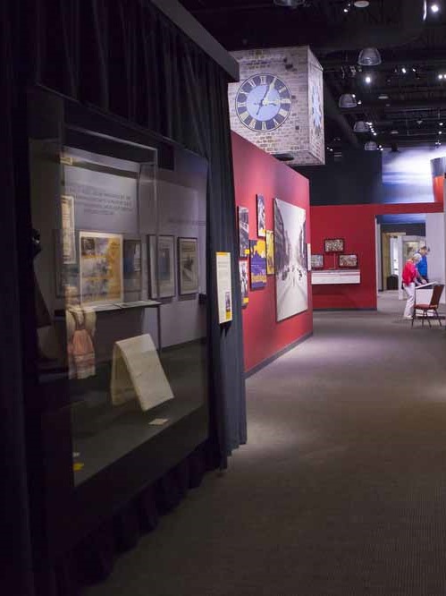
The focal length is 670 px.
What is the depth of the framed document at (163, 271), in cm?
360.9
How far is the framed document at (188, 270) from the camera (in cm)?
392.0
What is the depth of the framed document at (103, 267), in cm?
306.8
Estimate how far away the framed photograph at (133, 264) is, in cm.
336.1
